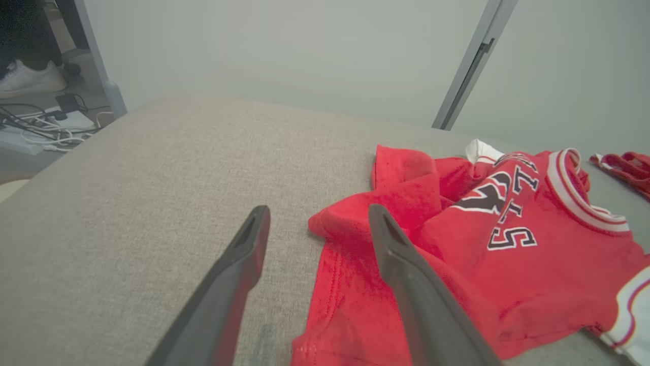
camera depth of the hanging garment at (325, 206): not in view
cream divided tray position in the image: can't see any cream divided tray
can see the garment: yep
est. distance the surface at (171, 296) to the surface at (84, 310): 5 cm
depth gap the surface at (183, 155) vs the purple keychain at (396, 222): no purple keychain visible
